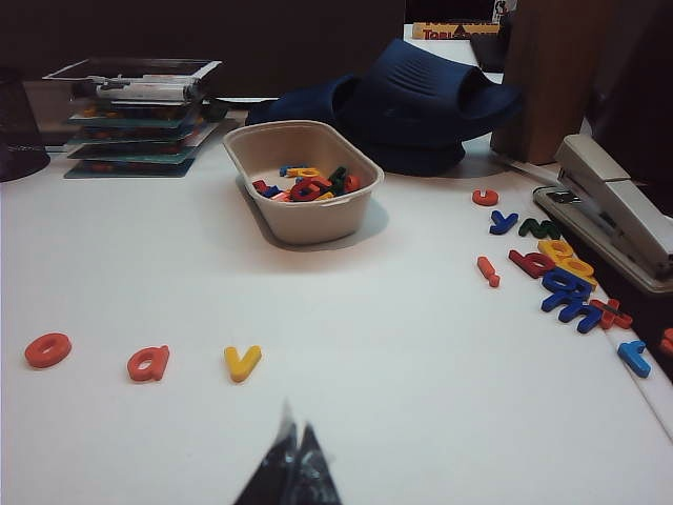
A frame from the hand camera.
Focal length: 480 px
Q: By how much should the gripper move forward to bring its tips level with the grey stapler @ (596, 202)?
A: About 0.300m.
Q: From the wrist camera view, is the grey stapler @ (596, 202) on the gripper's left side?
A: Nope.
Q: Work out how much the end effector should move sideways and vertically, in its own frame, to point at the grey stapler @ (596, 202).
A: Right: 0.212m, then down: 0.091m.
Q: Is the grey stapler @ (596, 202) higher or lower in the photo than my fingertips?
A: Higher.
